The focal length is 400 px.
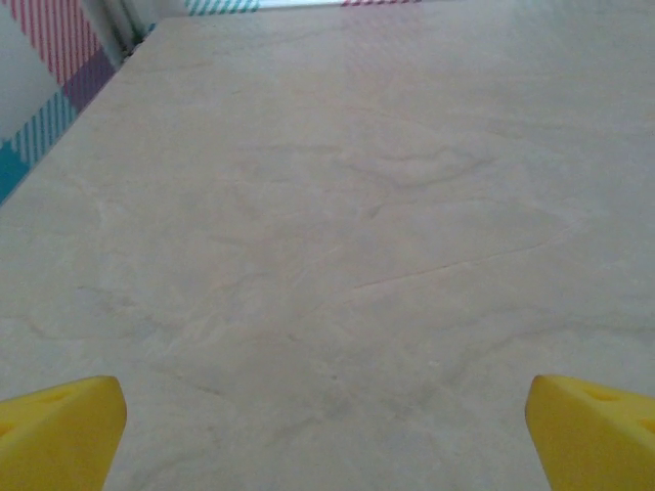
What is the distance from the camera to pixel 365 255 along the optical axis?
0.704 ft

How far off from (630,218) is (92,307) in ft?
0.948

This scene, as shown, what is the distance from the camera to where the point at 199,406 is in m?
0.174

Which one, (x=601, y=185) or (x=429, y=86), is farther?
(x=429, y=86)

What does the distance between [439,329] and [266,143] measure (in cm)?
17.5

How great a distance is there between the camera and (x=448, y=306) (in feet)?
0.625

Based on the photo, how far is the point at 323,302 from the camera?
0.200 metres

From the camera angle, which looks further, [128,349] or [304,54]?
[304,54]

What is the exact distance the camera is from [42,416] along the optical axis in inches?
2.75

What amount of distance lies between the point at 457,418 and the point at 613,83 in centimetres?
26.8

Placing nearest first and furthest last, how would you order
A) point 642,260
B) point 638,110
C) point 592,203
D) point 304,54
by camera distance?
1. point 642,260
2. point 592,203
3. point 638,110
4. point 304,54

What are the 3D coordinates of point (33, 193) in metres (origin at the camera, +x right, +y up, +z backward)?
(-0.202, 0.037, -0.279)

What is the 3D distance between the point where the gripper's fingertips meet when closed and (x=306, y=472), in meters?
0.080

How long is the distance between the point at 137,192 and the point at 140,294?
3.32 inches

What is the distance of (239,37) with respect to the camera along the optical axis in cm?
39.4

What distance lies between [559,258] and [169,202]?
8.94 inches

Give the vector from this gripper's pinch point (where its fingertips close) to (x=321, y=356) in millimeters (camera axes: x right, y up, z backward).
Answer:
(-1, -15, -89)

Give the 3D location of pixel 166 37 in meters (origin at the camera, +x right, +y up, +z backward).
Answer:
(-0.161, 0.217, -0.413)

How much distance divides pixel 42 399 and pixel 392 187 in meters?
0.203

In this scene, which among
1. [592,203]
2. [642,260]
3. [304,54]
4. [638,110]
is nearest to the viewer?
[642,260]

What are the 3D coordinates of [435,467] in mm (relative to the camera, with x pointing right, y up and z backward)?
(43, -83, -150)

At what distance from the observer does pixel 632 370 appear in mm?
163

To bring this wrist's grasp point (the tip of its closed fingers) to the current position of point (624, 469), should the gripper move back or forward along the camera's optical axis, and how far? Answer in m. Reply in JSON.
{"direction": "back", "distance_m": 0.028}

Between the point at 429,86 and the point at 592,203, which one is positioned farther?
the point at 429,86

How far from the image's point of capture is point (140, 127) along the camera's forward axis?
315mm

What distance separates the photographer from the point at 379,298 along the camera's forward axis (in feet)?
0.648

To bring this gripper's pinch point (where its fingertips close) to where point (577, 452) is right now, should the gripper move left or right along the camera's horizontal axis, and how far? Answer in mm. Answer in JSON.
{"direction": "right", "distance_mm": 48}
